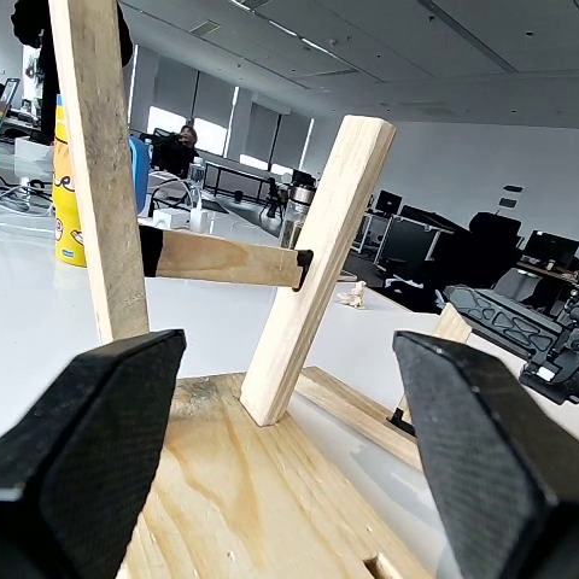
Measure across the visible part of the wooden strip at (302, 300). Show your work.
Real size ≈ 21.0 cm
Endpoints: (256, 421), (373, 118)
Size in the image = √((373 − 256)² + (421 − 118)²) = 325 px
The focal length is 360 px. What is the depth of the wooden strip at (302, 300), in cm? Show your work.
Distance = focal length × real size ÷ size in the image = 360 × 21.0 ÷ 325 = 23.3 cm
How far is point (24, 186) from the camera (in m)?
0.86
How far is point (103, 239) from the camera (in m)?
0.16
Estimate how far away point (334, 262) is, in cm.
23.8
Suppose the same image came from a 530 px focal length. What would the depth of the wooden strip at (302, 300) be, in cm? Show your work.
Distance = focal length × real size ÷ size in the image = 530 × 21.0 ÷ 325 = 34.2 cm
